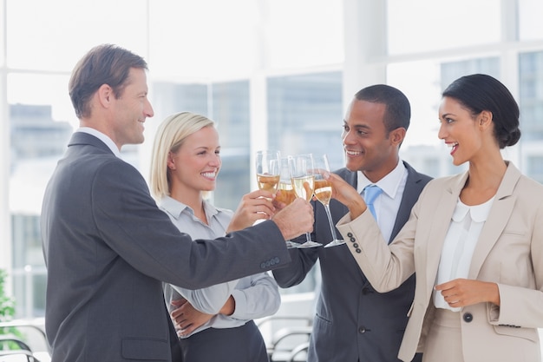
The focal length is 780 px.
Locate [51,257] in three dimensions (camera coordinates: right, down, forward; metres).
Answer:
(-0.64, 0.22, 2.28)

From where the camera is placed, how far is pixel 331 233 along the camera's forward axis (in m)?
2.87

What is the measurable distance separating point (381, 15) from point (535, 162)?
1820mm

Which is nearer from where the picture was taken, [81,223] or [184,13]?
[81,223]

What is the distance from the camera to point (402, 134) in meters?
3.07

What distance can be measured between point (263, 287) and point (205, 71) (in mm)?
4780

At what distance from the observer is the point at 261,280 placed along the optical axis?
2.87 meters

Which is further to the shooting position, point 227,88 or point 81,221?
point 227,88

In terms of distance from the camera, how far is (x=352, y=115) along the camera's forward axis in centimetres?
301

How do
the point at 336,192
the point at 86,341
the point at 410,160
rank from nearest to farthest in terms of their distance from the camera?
the point at 86,341
the point at 336,192
the point at 410,160

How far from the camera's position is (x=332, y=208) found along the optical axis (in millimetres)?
2953

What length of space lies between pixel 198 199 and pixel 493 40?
3.54 m

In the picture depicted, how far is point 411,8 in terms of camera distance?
244 inches

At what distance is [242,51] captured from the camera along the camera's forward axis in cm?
724

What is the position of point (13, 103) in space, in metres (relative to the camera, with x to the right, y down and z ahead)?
(-2.22, -0.66, 6.70)

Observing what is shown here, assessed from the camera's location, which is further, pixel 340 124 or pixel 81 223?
pixel 340 124

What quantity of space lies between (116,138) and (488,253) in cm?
122

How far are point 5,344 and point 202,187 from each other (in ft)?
13.4

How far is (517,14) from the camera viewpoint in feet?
18.3

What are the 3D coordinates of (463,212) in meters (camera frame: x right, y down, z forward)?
(0.64, 0.10, 2.58)

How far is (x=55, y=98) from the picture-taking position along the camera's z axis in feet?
22.5

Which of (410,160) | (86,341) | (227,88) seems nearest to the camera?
(86,341)

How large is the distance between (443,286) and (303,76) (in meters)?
4.81
